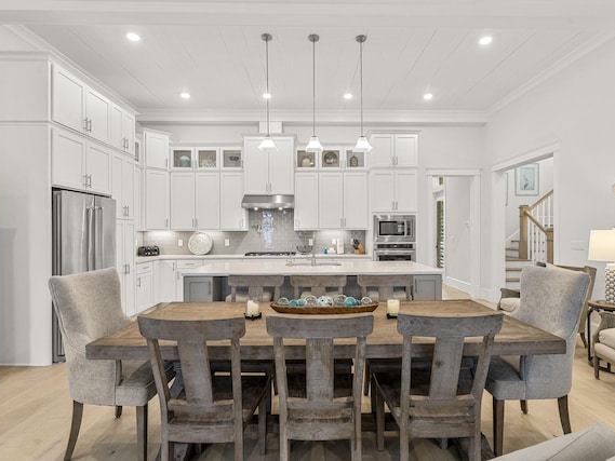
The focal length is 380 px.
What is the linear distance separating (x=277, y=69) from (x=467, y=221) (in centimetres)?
444

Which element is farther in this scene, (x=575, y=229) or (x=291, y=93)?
(x=291, y=93)

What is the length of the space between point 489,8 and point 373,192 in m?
3.18

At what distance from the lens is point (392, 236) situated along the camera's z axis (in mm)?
5876

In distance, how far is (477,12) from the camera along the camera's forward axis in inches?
121

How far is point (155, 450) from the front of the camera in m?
2.24

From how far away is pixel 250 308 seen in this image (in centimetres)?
229

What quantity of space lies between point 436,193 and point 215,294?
22.9 feet

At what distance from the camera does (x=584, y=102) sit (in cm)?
410

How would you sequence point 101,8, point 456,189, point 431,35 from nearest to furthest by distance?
point 101,8 < point 431,35 < point 456,189

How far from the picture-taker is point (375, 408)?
2371 millimetres

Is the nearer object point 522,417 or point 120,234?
point 522,417

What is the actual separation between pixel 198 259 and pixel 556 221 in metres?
5.04

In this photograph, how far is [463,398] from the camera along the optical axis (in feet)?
5.74

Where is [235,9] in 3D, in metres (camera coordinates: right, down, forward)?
(-0.59, -1.81, 3.11)

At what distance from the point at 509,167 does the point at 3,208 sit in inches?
251

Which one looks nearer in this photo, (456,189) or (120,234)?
(120,234)

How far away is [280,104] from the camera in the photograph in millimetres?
5967

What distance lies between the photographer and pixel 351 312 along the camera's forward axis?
7.09 ft

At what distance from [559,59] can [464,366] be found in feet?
13.3

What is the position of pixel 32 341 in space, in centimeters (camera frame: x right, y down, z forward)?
(-256, 104, 362)

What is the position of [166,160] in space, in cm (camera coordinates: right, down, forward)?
(-226, -114, 619)

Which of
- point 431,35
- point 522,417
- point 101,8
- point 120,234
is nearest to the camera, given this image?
point 522,417
